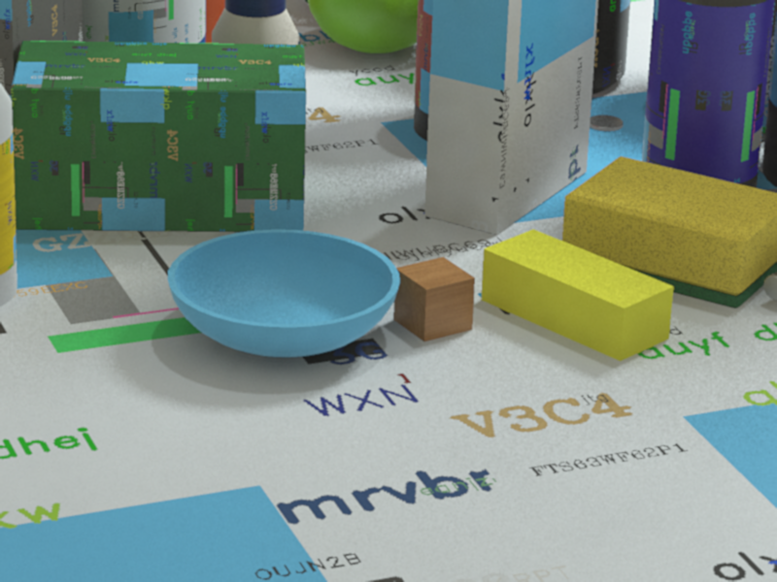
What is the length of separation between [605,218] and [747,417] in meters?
0.15

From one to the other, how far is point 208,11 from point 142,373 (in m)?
0.39

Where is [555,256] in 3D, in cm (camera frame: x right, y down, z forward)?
(7.4, -1.5, 120.7)

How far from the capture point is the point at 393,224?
1296 mm

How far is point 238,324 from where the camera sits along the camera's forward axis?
1.13 meters

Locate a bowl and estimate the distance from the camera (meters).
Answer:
(283,290), 1.211 meters

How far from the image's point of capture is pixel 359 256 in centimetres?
120.6

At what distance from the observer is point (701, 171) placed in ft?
4.29

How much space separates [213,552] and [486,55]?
33.3cm

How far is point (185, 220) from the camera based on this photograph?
4.191 ft

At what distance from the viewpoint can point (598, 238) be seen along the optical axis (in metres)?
1.25

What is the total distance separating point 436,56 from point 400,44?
0.22m

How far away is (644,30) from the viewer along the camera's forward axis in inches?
61.21

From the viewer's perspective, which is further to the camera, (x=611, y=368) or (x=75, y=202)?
(x=75, y=202)

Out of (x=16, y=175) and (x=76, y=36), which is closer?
(x=16, y=175)

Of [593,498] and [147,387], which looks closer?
[593,498]

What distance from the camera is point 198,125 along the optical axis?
125.7 centimetres

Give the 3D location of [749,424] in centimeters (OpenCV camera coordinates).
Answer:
(14.8, 5.5, 112.2)
